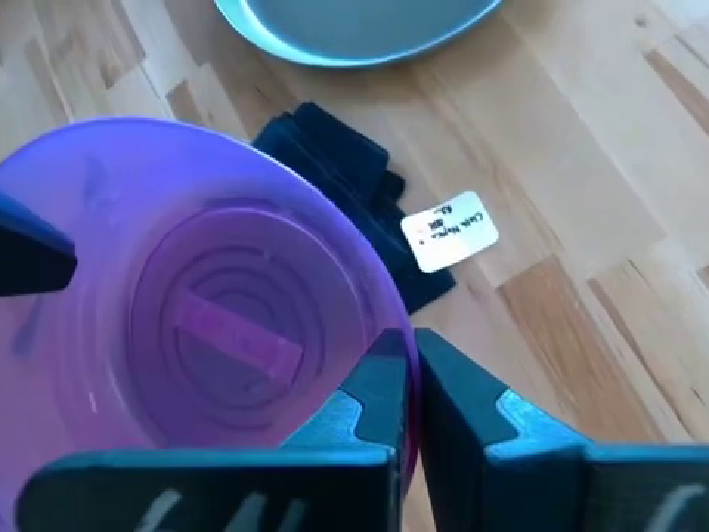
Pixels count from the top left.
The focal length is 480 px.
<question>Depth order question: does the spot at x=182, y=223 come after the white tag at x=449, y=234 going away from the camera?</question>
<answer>no</answer>
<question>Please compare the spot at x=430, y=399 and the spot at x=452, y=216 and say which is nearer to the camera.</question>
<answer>the spot at x=430, y=399</answer>
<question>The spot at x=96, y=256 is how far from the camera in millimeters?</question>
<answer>approximately 132 mm</answer>
